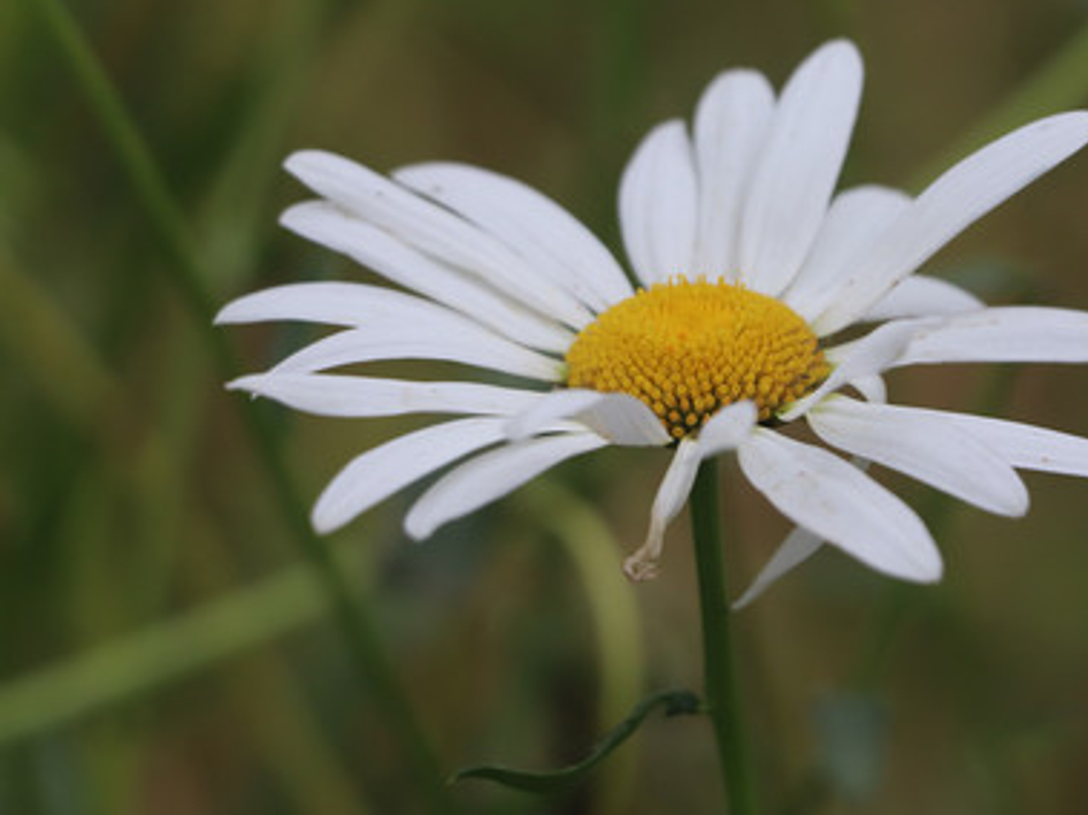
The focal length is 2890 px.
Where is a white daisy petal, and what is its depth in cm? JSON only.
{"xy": [383, 394], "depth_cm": 15.0}
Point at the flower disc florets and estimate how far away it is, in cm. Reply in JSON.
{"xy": [699, 351], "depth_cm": 15.6}
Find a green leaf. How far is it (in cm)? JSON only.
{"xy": [595, 756], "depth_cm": 14.0}
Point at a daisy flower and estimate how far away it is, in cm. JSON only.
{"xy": [684, 325], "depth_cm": 15.9}
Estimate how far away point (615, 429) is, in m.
0.145
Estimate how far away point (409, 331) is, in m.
0.156
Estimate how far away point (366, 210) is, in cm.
16.4
